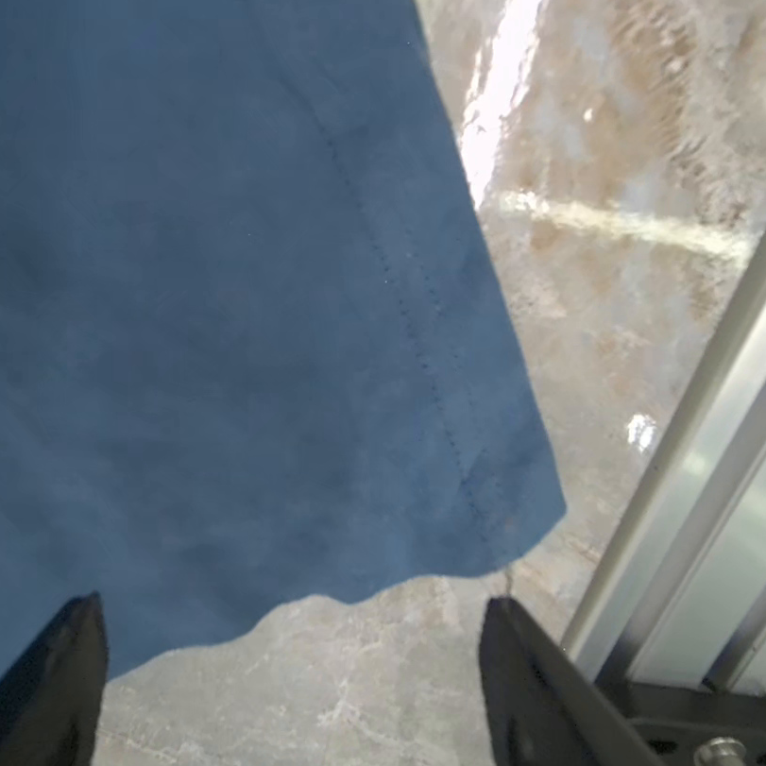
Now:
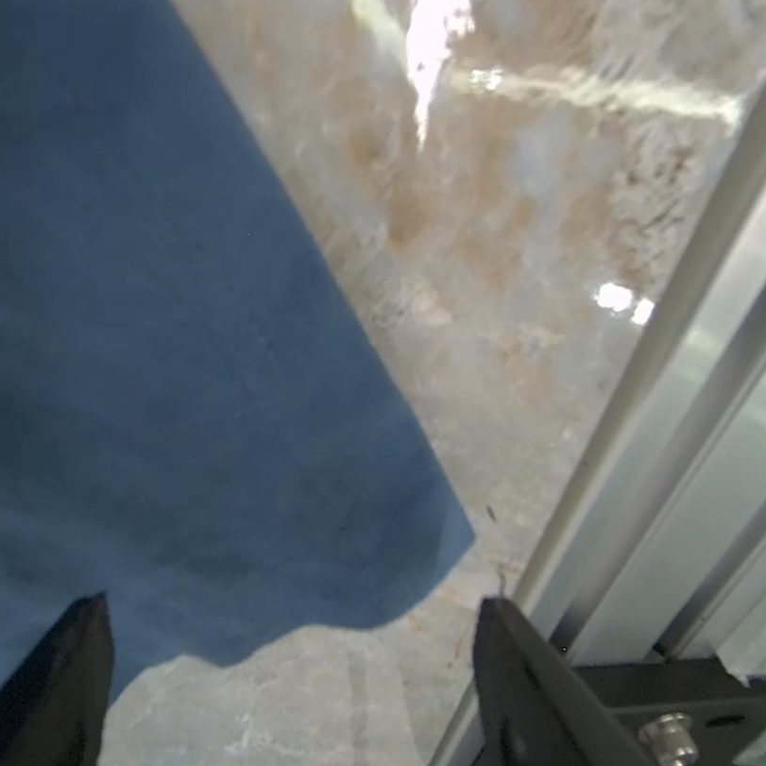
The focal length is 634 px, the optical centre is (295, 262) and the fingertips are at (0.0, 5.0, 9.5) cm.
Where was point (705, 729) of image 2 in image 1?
[758, 764]
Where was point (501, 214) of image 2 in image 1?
[610, 237]
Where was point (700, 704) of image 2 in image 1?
[751, 732]
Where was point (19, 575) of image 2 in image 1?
[219, 484]
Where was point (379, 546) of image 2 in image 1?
[492, 499]
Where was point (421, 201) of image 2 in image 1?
[556, 220]
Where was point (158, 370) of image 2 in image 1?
[357, 323]
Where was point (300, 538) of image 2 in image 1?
[432, 485]
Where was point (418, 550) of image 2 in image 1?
[522, 508]
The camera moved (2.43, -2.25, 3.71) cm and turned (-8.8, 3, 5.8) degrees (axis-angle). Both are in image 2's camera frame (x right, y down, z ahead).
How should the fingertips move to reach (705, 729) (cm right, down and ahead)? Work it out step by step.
Match in image 1: (758, 764)
Lens distortion: small
Corrected for the turn = (758, 764) rotated by (8.8, -3, -5.8) degrees = (707, 568)
Disparity in y = 568 − 729 = -161 px
Pixels from centre = 568 − 262 = 306 px
Depth = (focal length × move down − pixels from centre × move ahead) ÷ disparity = (634 × (-2.25) − 306 × 3.71) ÷ (-161) = (-1426.5 − 1135.26) ÷ (-161) = -2561.76 ÷ (-161) = 15.9 cm
Right of the camera ≈ 10.3 cm
Down from the camera ≈ 11.0 cm
Offset = (right, down, depth) − fingertips = (10.3, 11.0, 15.9) − (0.0, 5.0, 9.5) = (10.3, 6.0, 6.4) cm
Between the fingers? no
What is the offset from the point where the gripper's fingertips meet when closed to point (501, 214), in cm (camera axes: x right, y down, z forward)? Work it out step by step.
Match in image 1: (610, 237)
Lens distortion: small
Corrected for the turn = (610, 237) rotated by (8.8, -3, -5.8) degrees = (567, 110)
Disparity in y = 110 − 214 = -104 px
Pixels from centre = 110 − 262 = -152 px
Depth = (focal length × move down − pixels from centre × move ahead) ÷ disparity = (634 × (-2.25) − (-152) × 3.71) ÷ (-104) = (-1426.5 − (-563.92)) ÷ (-104) = -862.58 ÷ (-104) = 8.3 cm
Right of the camera = (x − centre x) × depth ÷ focal length = (501 − 295) × 8.3 ÷ 634 = 2.7 cm
Down from the camera = (y − centre y) × depth ÷ focal length = (214 − 262) × 8.3 ÷ 634 = -0.6 cm
Offset = (right, down, depth) − fingertips = (2.7, -0.6, 8.3) − (0.0, 5.0, 9.5) = (2.7, -5.6, -1.2) cm
Between the fingers? no
